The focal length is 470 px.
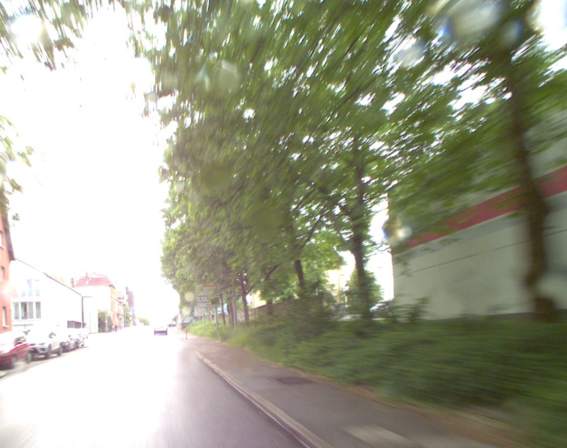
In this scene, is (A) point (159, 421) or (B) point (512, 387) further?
(B) point (512, 387)

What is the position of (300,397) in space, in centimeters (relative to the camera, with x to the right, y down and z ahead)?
(33, 314, 877)

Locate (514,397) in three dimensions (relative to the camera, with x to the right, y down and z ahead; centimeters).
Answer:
(293, 229, 691)

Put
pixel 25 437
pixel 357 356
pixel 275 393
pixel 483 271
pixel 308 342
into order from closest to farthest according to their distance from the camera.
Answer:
pixel 25 437 → pixel 275 393 → pixel 357 356 → pixel 308 342 → pixel 483 271

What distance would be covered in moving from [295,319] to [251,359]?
9.27 ft

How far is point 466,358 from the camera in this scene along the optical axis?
8310 mm

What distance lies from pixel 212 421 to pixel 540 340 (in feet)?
16.3

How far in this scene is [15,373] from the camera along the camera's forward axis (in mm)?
13233

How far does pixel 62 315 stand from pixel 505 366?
62.8 m

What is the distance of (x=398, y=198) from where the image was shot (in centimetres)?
645

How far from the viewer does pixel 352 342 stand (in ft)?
40.1

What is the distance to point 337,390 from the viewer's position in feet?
31.1

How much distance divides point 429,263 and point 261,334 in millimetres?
10124

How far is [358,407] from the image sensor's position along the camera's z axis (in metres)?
7.77

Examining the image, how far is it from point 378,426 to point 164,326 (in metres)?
63.8

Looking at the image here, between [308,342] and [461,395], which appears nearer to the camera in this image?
[461,395]

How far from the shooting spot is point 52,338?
21250 millimetres

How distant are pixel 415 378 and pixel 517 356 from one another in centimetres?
138

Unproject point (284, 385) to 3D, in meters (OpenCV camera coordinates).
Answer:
(0.03, 3.44, 10.26)

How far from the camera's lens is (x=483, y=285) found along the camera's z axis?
870 inches

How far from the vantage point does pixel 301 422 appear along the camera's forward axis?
665 centimetres

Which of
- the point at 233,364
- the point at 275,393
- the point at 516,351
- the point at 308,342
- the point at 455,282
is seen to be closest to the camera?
the point at 516,351

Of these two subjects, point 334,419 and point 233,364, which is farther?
point 233,364
